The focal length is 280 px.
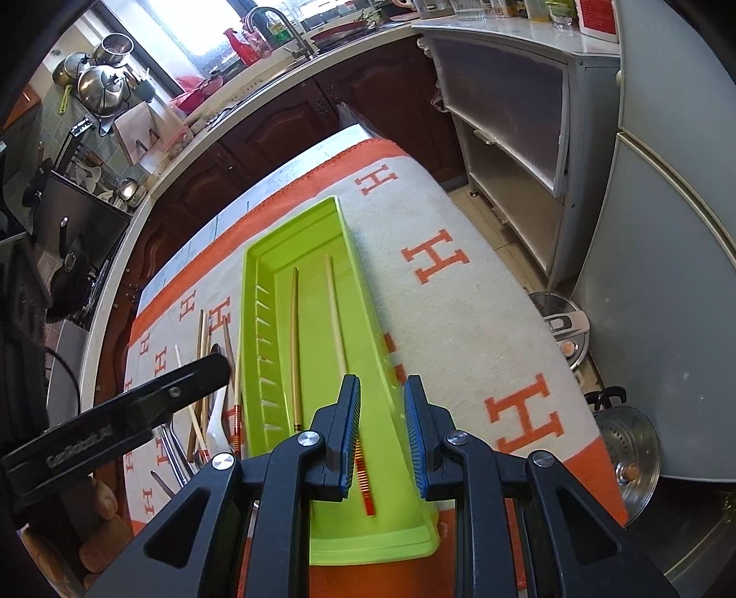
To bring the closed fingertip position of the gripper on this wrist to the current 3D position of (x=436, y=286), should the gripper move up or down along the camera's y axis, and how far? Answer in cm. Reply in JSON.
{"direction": "up", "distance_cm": 6.1}

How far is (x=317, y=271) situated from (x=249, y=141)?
2.596 ft

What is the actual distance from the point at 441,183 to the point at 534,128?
70.0 cm

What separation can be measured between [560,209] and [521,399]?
1.763 feet

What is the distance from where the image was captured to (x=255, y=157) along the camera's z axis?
0.79 metres

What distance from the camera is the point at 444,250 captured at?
240 mm

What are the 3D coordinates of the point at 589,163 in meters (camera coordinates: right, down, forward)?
(0.379, -0.276, 0.349)

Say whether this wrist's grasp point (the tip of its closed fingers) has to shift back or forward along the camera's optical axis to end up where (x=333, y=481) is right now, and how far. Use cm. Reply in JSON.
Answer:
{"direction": "back", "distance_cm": 6.3}

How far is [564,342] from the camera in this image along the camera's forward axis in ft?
2.04

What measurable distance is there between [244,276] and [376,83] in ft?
2.74

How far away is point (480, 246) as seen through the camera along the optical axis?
234 mm

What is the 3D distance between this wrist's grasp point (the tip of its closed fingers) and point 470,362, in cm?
8.9

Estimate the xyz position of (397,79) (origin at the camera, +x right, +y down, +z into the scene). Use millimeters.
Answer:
(55, -774, 680)

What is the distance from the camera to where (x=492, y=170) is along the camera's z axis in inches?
30.71

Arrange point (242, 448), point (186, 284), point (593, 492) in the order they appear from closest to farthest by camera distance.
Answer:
point (593, 492) < point (242, 448) < point (186, 284)

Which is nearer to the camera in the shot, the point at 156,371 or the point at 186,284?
the point at 156,371

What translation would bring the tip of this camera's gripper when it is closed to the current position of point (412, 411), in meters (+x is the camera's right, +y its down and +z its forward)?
(0.010, -0.002, -0.032)

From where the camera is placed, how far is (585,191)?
16.21 inches

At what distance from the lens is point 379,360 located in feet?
0.56

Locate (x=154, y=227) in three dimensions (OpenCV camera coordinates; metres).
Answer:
(-0.811, -0.320, 0.732)

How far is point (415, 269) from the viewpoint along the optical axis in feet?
0.80

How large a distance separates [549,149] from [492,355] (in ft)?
1.61

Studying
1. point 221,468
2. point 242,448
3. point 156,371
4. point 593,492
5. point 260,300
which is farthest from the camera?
point 156,371

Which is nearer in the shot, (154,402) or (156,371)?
(154,402)

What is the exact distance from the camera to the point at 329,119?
75.8 centimetres

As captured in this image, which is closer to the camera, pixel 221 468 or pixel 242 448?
pixel 221 468

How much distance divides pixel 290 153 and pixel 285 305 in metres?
0.80
